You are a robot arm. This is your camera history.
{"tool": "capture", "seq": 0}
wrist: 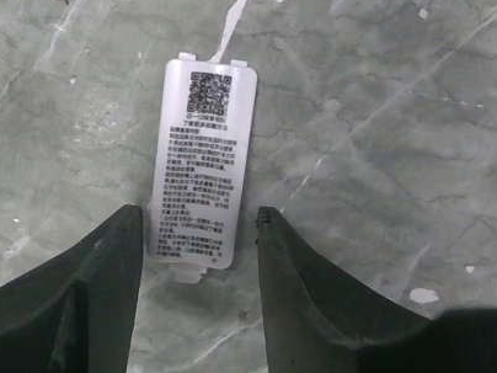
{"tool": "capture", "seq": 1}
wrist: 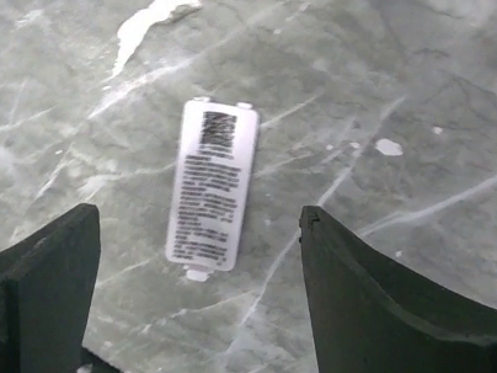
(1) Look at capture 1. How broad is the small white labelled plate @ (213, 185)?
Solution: 26 mm or so.
